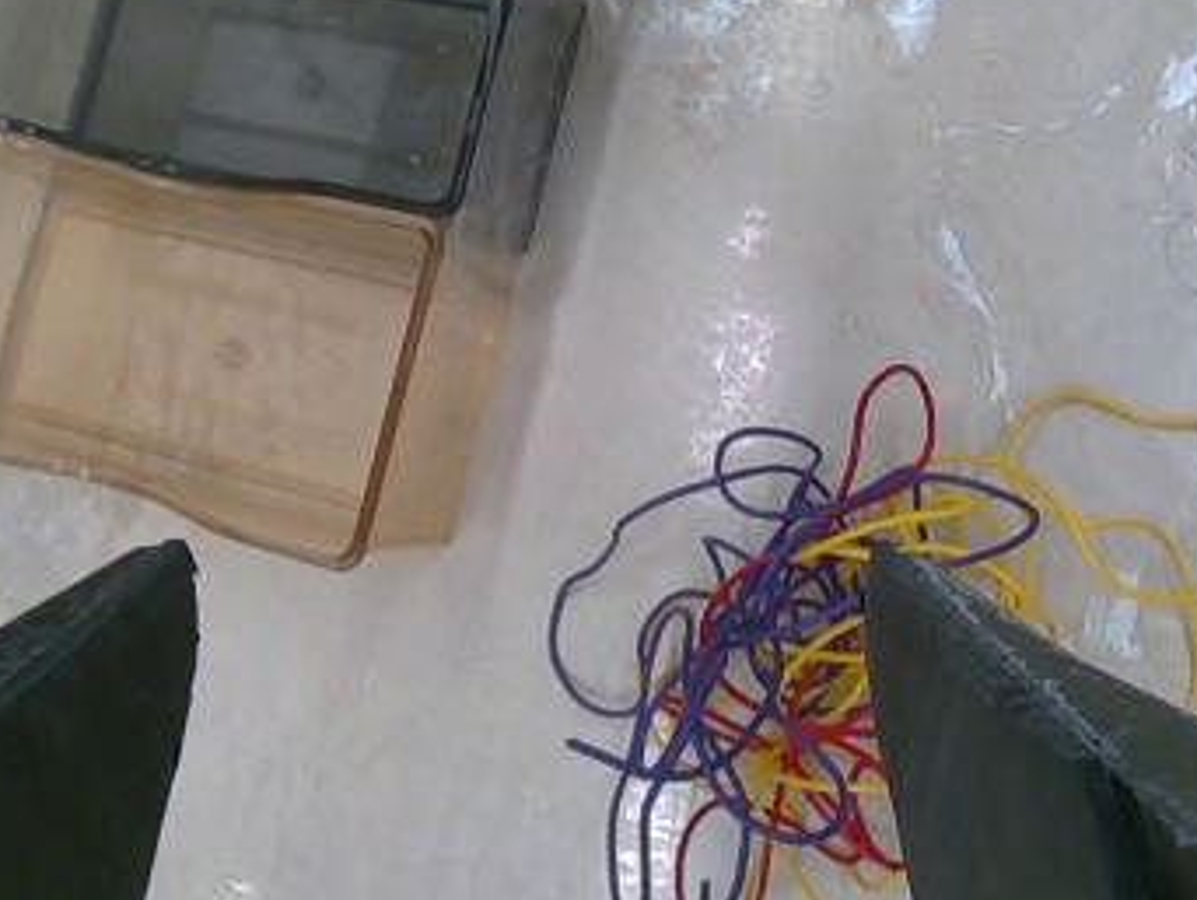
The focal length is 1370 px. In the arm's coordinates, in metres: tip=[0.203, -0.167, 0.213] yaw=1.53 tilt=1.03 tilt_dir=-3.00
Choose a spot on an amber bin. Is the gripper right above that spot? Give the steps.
Amber bin: at (264, 362)
Spot straight below the gripper: (771, 580)
Gap right in the picture ≈ -0.146 m
Gap up in the picture ≈ 0.060 m
Picture right, in the arm's axes = (cos(yaw), sin(yaw)) = (cos(1.53), sin(1.53)) = (0.041, 0.999)
Picture up, in the arm's axes = (-sin(yaw), cos(yaw)) = (-0.999, 0.041)
Move = gap right × picture right + gap up × picture up = -0.146 × (0.041, 0.999) + 0.060 × (-0.999, 0.041) = (-0.066, -0.143) m
New position = tip + move = (0.203, -0.167) + (-0.066, -0.143) = (0.137, -0.310) m
Length of the move = √((-0.066)² + (-0.143)²) = 0.157 m
Lined up (within 0.02 m)? 0.157 ≥ 0.02, so no
